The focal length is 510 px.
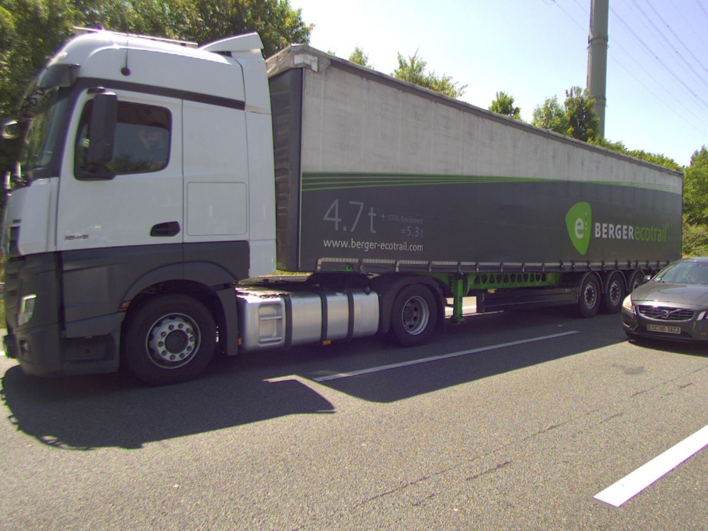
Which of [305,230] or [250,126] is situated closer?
[250,126]

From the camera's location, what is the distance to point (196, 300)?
5.91m

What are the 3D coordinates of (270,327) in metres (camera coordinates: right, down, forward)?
(-1.02, 0.74, 6.34)

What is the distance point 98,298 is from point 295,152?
116 inches

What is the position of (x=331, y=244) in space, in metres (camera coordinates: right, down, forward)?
(-0.30, -0.28, 6.84)

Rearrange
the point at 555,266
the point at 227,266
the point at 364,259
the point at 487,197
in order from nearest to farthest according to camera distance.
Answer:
the point at 227,266 → the point at 364,259 → the point at 487,197 → the point at 555,266

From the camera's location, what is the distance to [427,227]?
26.2 feet

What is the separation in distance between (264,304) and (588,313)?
8.27 meters

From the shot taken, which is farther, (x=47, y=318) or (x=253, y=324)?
(x=253, y=324)

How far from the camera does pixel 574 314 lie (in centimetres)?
1177

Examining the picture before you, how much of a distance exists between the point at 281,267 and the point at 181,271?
1.25 metres

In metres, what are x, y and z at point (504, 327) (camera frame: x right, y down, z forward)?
(2.90, 1.16, 9.67)

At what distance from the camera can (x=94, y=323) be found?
17.1ft

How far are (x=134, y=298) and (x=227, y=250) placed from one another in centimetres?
112

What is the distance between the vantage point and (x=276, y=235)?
6419 millimetres

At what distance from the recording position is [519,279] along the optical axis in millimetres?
10629

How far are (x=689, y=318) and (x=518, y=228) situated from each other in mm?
3183

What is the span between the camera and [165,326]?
18.6ft

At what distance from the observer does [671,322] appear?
24.9 ft

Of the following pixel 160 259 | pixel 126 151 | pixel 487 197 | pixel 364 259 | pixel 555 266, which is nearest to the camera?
pixel 126 151

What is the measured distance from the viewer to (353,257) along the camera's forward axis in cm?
705

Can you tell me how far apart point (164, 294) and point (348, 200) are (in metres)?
2.61

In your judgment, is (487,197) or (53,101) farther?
(487,197)
